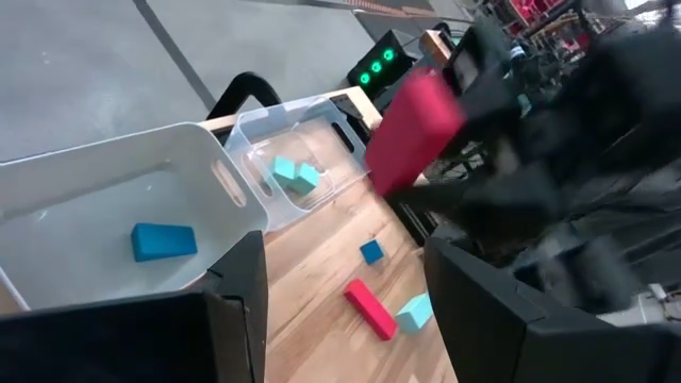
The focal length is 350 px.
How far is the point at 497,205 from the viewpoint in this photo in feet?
0.575

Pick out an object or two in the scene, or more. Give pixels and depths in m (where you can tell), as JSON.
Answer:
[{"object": "clear bin", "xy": [308, 144]}, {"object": "grey bin", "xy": [116, 202], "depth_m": 0.337}]

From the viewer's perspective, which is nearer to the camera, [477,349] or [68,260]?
[477,349]

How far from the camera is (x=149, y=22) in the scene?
160.2 cm

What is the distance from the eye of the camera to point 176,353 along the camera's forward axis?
0.042 metres

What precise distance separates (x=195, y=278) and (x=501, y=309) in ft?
1.132

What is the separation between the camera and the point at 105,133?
1.212 metres

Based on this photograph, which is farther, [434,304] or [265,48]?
[265,48]

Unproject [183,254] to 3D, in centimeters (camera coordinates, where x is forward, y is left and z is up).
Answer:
(35.1, 16.3, -6.2)

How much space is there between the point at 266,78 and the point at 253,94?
5.086ft

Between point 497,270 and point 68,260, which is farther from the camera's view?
point 68,260

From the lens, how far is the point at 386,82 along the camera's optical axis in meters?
2.146

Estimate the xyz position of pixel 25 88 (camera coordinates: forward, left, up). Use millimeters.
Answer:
(1118, 1041, 347)

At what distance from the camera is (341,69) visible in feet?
8.413

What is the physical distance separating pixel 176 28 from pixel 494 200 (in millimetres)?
1956

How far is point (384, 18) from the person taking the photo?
147.22 inches

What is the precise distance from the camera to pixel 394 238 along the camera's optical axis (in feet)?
1.980

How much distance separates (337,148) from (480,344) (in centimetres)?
54.8
